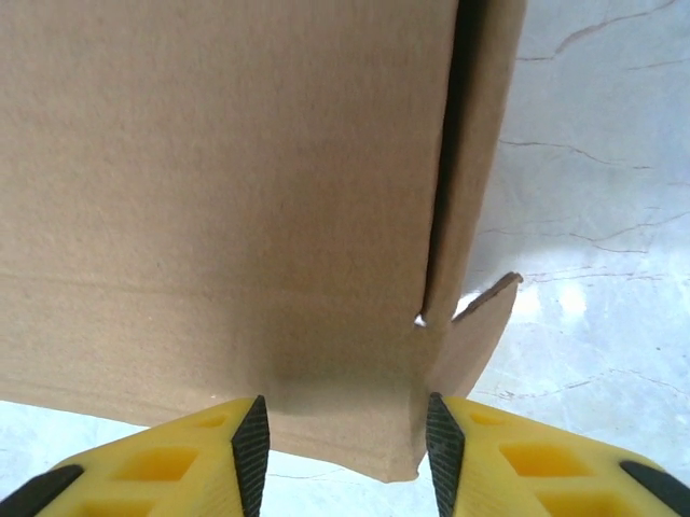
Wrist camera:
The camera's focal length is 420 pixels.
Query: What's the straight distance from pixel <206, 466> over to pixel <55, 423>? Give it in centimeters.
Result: 18.7 centimetres
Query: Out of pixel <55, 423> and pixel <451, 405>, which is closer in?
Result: pixel <451, 405>
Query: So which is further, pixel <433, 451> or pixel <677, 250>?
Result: pixel <677, 250>
